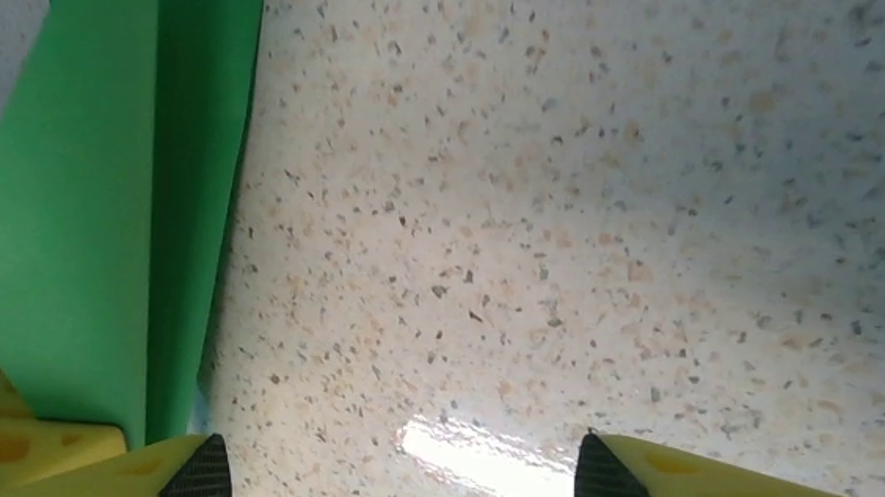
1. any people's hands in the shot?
No, none visible.
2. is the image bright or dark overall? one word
Bright
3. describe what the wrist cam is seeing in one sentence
A pale speckled surface with a shiny light reflection, a green flat-sided object along the left, and yellow gripper parts with dark tips at the bottom edge.
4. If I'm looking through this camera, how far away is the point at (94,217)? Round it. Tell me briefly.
0.14 meters.
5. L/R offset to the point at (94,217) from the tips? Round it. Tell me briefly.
Approximately 0.07 meters left.
